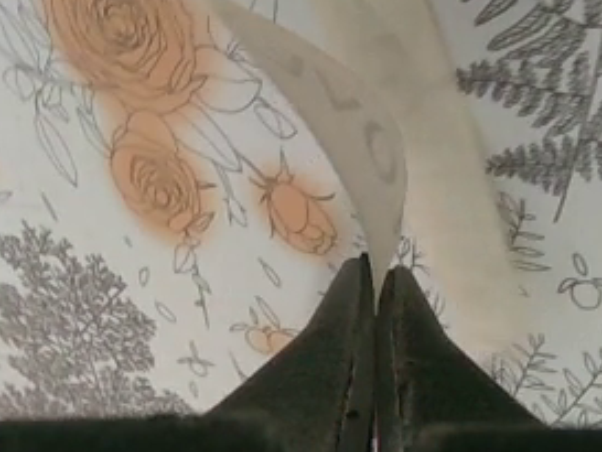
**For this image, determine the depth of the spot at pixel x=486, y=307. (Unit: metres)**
0.184 m.

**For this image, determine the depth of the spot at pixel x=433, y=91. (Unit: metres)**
0.158 m.

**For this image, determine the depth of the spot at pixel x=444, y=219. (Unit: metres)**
0.175 m.

